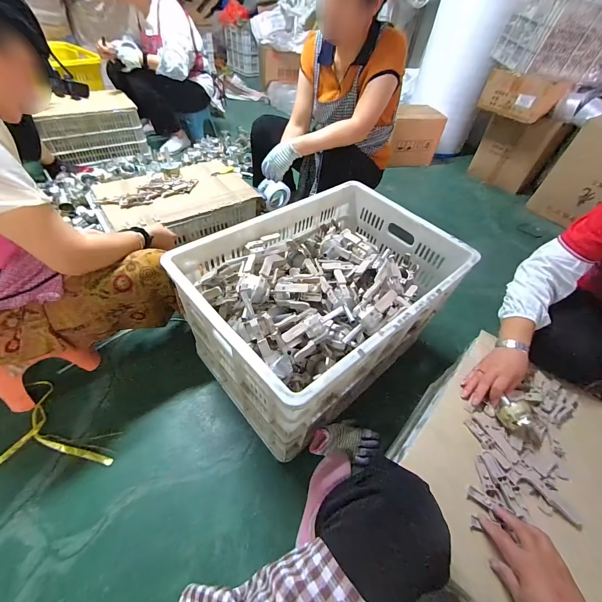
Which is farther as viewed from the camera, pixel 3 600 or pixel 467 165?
pixel 467 165

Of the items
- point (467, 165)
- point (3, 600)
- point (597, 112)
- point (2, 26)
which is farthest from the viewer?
point (467, 165)

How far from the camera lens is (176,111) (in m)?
1.928

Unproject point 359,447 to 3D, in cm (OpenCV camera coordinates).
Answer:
(15.8, 39.4, 79.5)

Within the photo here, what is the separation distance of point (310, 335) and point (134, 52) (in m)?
1.957

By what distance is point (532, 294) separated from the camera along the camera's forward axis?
2.174ft

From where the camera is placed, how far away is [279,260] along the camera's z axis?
87.0cm

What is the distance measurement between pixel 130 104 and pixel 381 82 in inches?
59.47

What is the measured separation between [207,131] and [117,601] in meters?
2.368

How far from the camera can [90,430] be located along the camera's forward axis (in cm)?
82.1

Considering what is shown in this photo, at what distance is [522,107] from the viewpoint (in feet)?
5.246

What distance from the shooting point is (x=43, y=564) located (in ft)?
2.028

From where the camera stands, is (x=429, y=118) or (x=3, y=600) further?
(x=429, y=118)

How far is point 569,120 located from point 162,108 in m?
2.418

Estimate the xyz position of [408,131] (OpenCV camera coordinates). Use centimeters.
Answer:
(78.9, -124.3, 215.9)

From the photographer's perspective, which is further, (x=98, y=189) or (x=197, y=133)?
(x=197, y=133)

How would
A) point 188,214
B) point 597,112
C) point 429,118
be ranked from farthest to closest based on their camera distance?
point 429,118, point 597,112, point 188,214

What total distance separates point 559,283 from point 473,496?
514 millimetres

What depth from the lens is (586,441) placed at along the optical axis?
0.602 metres

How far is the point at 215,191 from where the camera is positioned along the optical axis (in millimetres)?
1094

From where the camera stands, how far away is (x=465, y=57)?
2.119 meters

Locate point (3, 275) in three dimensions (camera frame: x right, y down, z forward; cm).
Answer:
(-62.3, -5.3, 61.8)

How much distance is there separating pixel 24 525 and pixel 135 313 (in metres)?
0.510
